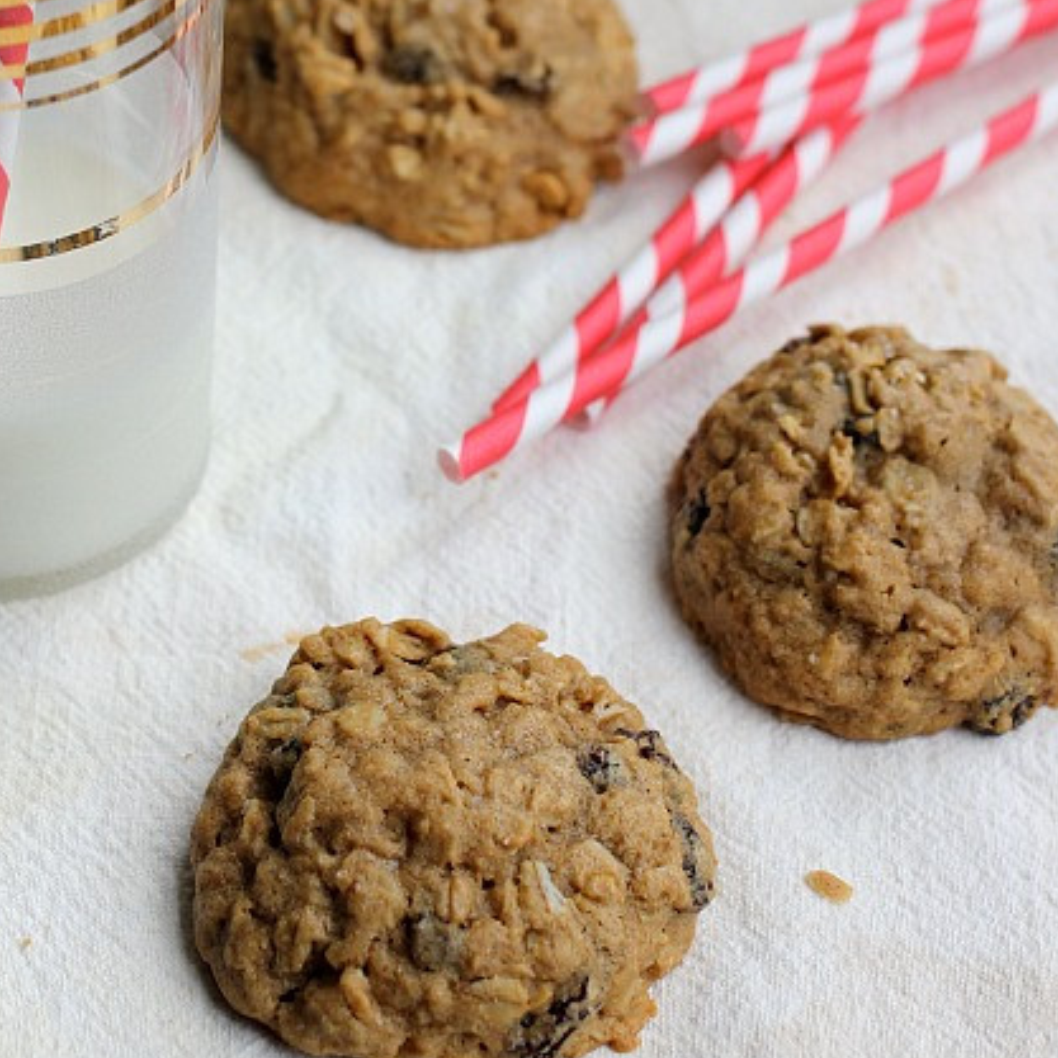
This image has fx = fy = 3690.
Prompt: Depth of the cookie located at 447,856 from the viewer? Use a full sentence.
Response: The scene depth at the cookie located at 447,856 is 477 millimeters.

Prompt: please estimate depth for the surface at 924,463
Use a full sentence.
Response: From the lens, the surface at 924,463 is about 525 millimeters away.

Prompt: What's the straight distance from the surface at 303,374 over to the cookie located at 447,856? Use a full sentence.
Response: Measured point to point, the surface at 303,374 and the cookie located at 447,856 are 113 millimeters apart.

Prompt: Kindly provide the distance between the surface at 726,150 and the surface at 924,463. Use a full sentence.
Response: Measured point to point, the surface at 726,150 and the surface at 924,463 are 85 millimeters apart.

